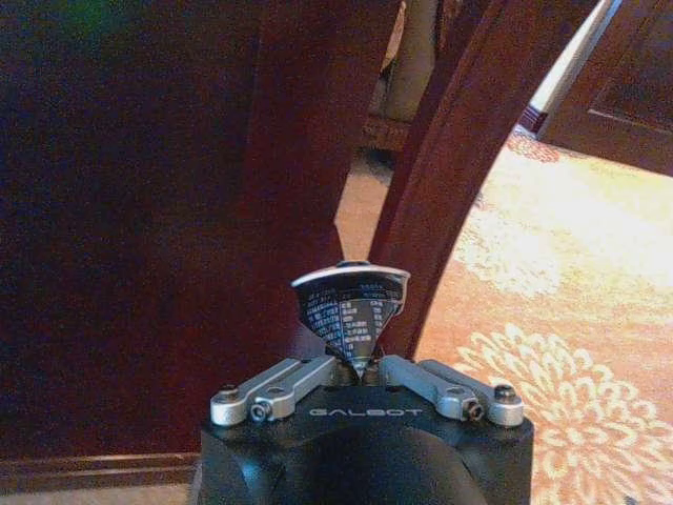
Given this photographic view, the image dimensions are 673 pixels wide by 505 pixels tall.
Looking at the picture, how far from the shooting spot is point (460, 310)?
2.689ft

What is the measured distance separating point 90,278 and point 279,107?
0.370 m

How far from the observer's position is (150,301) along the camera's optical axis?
22.64 inches

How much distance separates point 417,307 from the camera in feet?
1.332

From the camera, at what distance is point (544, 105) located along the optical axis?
1.773m

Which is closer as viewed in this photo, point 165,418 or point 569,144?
point 165,418

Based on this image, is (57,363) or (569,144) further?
(569,144)

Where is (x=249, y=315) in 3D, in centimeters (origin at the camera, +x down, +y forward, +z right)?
(8.8, 59.8, -11.9)

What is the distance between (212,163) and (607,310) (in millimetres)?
910

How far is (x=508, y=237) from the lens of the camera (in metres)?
1.079

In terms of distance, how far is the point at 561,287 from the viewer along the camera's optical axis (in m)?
0.960

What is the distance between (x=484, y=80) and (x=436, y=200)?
3.87 inches

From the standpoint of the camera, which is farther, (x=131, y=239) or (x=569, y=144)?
(x=569, y=144)

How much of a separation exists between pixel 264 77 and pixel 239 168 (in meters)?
0.149

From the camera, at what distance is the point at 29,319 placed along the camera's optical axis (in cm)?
51.5

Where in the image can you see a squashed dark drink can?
(349,305)

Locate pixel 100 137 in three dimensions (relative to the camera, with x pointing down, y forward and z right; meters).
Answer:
(-0.176, 0.610, -0.346)

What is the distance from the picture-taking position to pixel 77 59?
1.805ft
